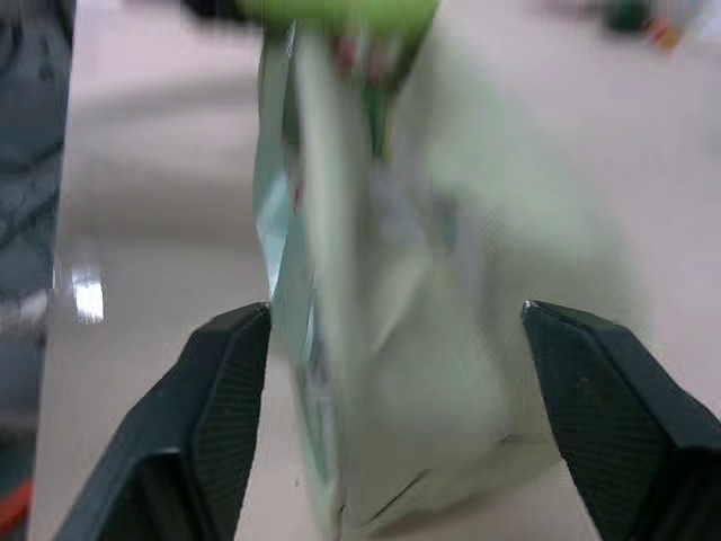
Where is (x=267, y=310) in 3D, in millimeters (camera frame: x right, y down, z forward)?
(-20, 9, 100)

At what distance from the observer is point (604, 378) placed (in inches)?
2.76

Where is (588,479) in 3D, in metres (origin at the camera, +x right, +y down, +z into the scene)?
(0.039, 0.035, 0.073)

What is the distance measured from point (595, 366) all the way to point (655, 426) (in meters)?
0.01

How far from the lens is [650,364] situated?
2.68 inches

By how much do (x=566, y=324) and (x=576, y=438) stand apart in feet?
0.07

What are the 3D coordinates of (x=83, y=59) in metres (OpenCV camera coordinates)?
(-0.301, -0.234, 0.484)

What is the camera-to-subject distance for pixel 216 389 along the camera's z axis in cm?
6.5

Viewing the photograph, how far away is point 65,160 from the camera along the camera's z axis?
36.2 centimetres

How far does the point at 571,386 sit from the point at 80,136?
43.7cm

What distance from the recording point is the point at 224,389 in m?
0.07

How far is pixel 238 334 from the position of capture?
79 mm

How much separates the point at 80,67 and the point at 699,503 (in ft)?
1.94

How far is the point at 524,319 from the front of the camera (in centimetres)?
10.1

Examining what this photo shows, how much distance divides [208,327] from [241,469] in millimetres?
26

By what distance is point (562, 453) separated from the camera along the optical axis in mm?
82

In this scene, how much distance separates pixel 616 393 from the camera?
6.7cm

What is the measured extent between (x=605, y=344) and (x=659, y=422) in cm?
1.5
